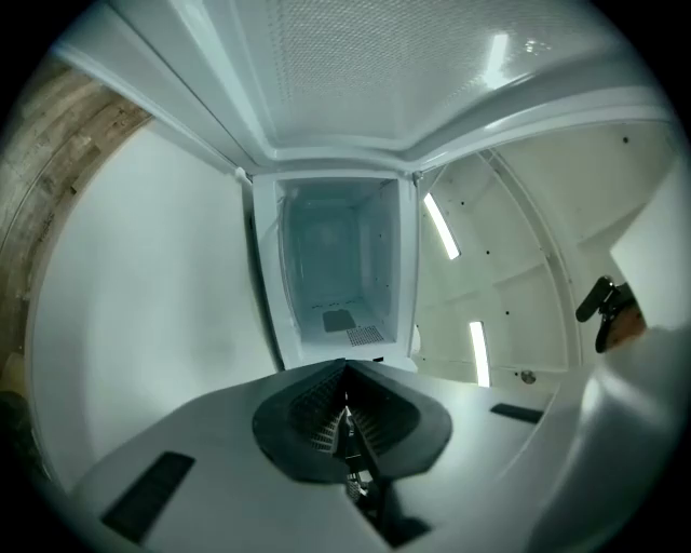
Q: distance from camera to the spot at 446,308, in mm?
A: 3541 millimeters
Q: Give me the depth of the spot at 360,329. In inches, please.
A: 13.1 inches
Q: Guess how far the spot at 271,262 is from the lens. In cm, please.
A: 20.4 centimeters
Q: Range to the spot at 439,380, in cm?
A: 6.6 centimeters
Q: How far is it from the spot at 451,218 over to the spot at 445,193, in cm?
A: 57.6 centimeters
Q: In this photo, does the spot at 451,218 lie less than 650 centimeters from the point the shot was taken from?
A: yes
